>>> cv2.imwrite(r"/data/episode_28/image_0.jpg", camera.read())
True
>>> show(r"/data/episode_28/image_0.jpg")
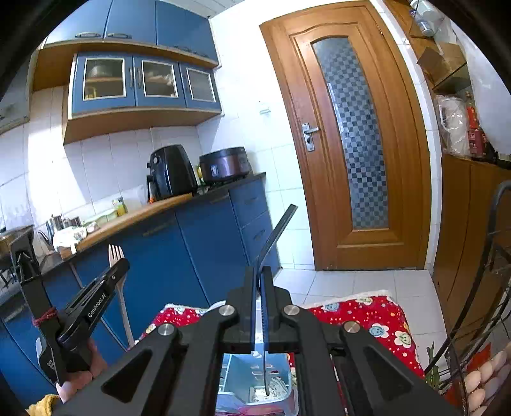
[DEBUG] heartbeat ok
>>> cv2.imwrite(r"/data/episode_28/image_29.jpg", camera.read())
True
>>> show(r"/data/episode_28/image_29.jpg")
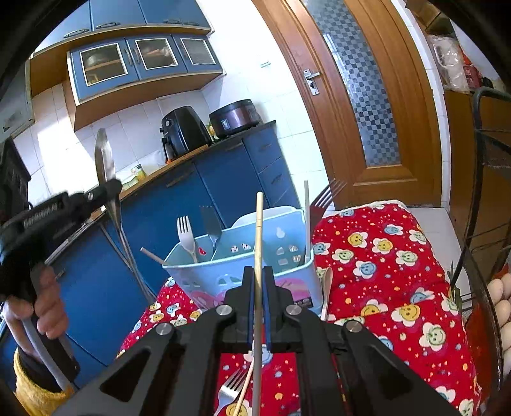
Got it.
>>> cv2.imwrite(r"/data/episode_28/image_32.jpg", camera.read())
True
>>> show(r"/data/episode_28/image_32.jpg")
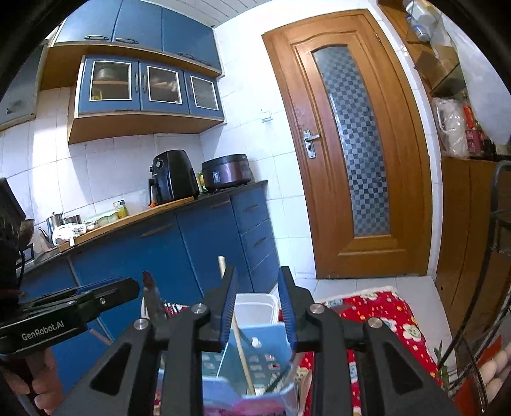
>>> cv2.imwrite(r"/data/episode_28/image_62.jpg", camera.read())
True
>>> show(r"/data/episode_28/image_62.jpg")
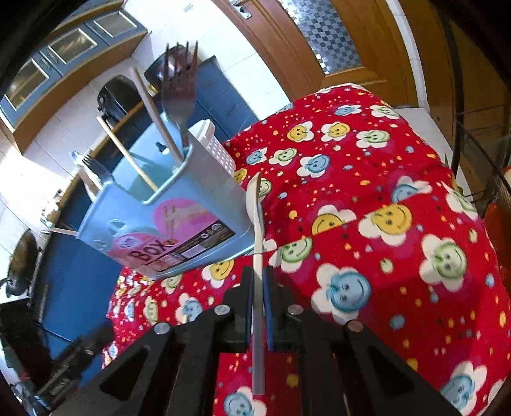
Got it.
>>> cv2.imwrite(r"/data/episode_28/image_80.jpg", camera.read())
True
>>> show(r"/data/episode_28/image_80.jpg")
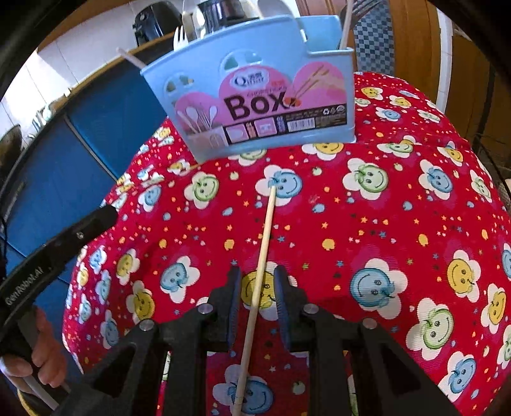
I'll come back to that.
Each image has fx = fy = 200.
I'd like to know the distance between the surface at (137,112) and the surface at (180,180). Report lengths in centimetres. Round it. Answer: My estimate is 53 centimeters.
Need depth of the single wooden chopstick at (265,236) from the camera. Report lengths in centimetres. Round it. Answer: Somewhere near 14 centimeters.
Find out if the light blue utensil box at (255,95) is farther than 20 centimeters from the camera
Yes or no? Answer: no
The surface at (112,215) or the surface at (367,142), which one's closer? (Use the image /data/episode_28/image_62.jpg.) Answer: That's the surface at (112,215).
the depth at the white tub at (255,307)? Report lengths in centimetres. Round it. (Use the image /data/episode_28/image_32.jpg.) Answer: The white tub at (255,307) sits about 31 centimeters away.
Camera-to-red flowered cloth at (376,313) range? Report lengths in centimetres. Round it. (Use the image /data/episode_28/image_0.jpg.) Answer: Around 29 centimeters.
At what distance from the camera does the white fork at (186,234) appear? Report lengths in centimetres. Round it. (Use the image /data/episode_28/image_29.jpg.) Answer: About 27 centimeters.
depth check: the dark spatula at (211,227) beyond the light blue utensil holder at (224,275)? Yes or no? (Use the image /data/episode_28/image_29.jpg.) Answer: yes
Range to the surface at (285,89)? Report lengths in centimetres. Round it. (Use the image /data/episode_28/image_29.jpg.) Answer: Somewhere near 110 centimeters.
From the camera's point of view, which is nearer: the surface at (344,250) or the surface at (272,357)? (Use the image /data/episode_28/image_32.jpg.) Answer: The surface at (272,357), by the look of it.
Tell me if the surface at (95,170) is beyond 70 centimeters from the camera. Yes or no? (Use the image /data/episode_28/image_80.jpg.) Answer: no
